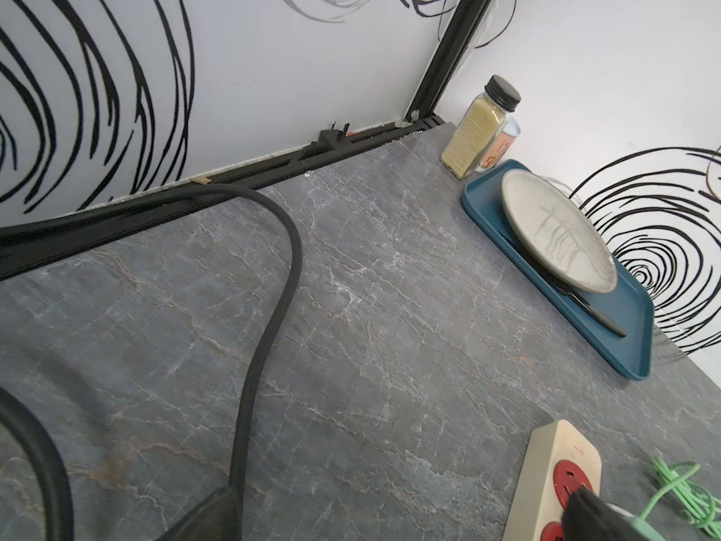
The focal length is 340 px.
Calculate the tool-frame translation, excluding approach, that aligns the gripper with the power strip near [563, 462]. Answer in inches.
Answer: 4.5 in right; 4.5 in down.
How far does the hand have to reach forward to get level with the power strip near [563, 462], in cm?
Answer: 10.6 cm.
